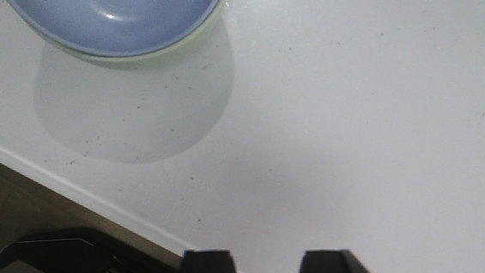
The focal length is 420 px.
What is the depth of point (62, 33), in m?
0.248
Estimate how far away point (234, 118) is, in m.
0.298
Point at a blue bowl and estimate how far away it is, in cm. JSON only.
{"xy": [103, 15], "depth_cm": 29.2}
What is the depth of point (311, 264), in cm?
9.8
